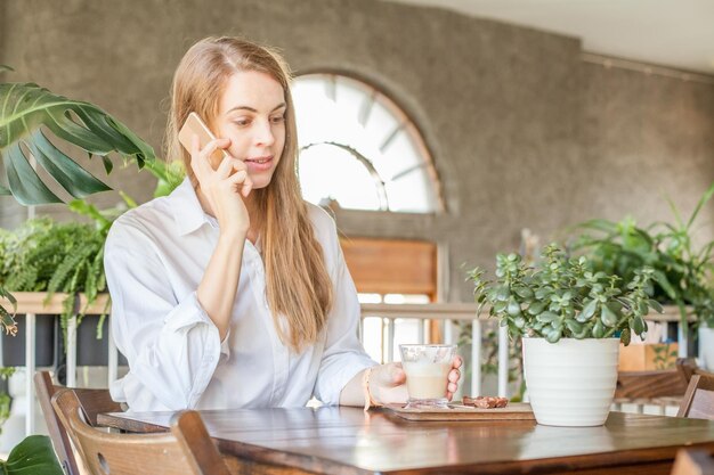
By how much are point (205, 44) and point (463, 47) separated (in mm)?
7950

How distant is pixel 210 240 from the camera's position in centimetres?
206

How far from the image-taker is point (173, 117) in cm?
216

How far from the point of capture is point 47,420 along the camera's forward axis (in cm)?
178

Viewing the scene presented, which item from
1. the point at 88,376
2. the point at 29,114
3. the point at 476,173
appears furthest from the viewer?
the point at 476,173

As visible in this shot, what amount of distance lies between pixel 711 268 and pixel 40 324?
2685mm

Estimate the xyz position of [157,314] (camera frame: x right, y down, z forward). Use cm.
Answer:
(-35, 14, 190)

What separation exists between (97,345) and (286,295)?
3.88 feet

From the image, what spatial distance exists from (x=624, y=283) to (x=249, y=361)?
245 cm

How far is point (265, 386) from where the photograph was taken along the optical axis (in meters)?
2.03

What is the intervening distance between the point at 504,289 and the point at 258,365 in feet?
2.11

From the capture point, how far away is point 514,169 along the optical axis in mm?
10086

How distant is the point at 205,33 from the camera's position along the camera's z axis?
830 centimetres

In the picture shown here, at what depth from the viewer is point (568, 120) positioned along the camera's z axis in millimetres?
10469

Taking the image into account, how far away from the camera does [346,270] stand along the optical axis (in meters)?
2.28

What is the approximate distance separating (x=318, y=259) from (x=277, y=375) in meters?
0.27

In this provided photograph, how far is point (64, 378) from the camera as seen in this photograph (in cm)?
303

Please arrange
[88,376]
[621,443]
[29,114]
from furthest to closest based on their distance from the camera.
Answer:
[88,376] → [29,114] → [621,443]

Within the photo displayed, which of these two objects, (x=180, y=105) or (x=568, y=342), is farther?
(x=180, y=105)

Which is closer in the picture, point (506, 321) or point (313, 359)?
point (506, 321)

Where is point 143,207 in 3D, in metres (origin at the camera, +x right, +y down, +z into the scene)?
(-0.41, -0.06, 2.06)

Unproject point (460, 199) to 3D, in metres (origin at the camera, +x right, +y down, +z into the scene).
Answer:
(0.94, -0.34, 9.71)

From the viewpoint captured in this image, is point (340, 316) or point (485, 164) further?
point (485, 164)
